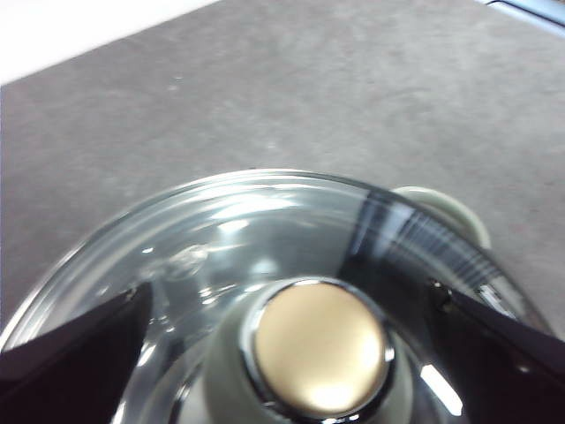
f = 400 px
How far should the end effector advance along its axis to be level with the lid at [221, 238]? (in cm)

~8.6 centimetres

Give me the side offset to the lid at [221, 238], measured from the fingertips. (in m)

left: 0.037 metres

